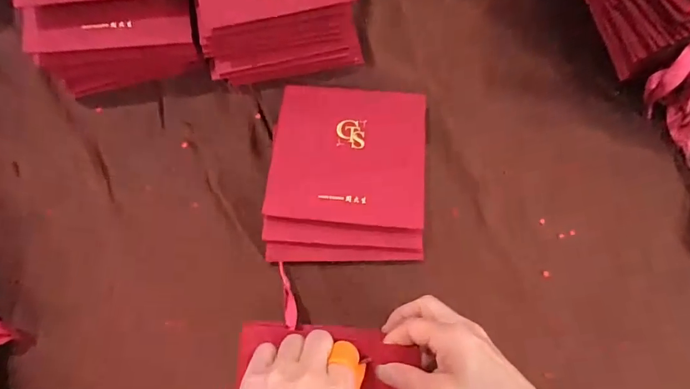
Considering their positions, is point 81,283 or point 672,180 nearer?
point 81,283

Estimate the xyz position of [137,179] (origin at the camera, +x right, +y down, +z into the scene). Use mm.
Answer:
(-199, -15, 397)

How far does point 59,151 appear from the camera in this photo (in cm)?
40.6

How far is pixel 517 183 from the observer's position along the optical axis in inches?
15.75

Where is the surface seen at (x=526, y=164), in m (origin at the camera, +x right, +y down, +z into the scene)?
(0.179, -0.030, 0.407)

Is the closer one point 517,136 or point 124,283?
point 124,283

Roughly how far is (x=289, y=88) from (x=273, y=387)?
0.276m

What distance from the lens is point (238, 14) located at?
0.371m

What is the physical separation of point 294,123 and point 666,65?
14.08 inches

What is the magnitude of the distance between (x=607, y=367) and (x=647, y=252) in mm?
113

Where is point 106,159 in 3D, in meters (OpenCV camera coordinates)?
(-0.233, -0.034, 0.405)

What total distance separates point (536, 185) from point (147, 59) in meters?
0.412

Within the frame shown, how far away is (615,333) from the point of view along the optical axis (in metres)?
0.365

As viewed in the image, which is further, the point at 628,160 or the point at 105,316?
the point at 628,160

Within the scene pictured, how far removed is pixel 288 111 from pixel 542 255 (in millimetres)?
274

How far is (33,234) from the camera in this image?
378 mm

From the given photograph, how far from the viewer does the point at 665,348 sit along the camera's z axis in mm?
357

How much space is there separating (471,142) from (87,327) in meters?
0.386

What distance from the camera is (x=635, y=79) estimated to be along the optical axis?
0.425 m

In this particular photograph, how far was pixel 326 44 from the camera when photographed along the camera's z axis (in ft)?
1.318

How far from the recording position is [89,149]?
0.408 meters
